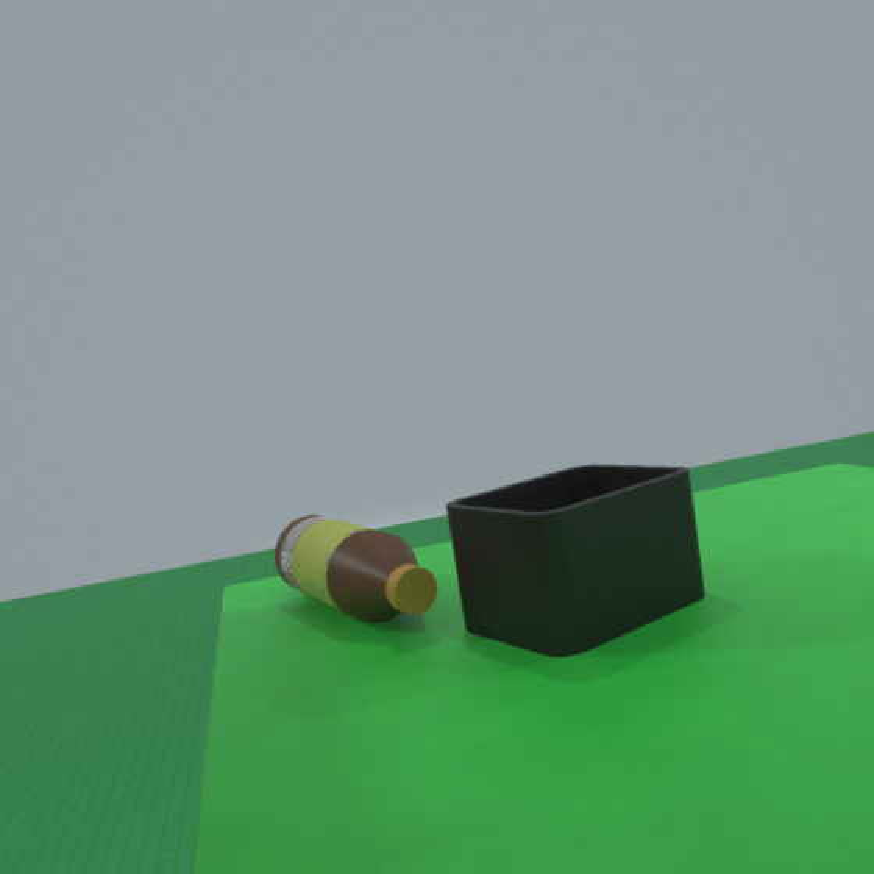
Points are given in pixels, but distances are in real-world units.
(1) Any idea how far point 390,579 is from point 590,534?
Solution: Around 13 centimeters.
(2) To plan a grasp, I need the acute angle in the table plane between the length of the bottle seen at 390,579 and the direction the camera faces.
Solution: Around 28 degrees.
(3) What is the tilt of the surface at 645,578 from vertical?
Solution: Around 0 degrees.
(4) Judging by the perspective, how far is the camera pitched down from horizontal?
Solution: Around 6 degrees.
